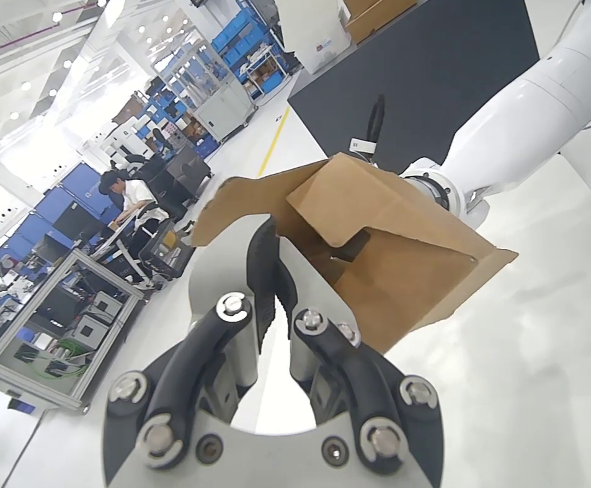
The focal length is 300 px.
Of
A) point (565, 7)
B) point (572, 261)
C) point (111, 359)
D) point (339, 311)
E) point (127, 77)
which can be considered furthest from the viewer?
point (127, 77)

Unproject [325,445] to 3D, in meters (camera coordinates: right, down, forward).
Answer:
(0.007, 0.043, 0.063)

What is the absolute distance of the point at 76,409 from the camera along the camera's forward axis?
7.522 feet

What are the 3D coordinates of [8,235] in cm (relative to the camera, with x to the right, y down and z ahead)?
(-629.8, -18.3, 580.1)

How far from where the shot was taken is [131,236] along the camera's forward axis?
3043 millimetres

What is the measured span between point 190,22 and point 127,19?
4.585ft

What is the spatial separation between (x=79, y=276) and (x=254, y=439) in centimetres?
426.9

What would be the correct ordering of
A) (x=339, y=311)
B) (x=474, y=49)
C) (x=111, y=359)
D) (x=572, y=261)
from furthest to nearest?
(x=111, y=359), (x=474, y=49), (x=572, y=261), (x=339, y=311)

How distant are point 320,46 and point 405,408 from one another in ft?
4.022

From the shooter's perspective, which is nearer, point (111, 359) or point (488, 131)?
point (488, 131)

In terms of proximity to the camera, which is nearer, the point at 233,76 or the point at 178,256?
the point at 178,256

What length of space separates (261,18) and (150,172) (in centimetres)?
440.6

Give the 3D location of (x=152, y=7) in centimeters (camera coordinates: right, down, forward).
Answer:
(-323.2, -539.0, 625.0)

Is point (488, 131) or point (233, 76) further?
point (233, 76)

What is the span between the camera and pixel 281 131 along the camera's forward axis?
4077mm

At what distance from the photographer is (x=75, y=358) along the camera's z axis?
2.456 m

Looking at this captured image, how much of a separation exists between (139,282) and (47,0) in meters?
7.035

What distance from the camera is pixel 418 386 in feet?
0.252

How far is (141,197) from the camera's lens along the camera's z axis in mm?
3046

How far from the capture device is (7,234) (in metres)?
5.802

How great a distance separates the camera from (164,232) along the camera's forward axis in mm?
3037

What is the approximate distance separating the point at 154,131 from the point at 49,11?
14.929ft

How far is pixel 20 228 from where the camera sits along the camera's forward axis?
5.832 meters
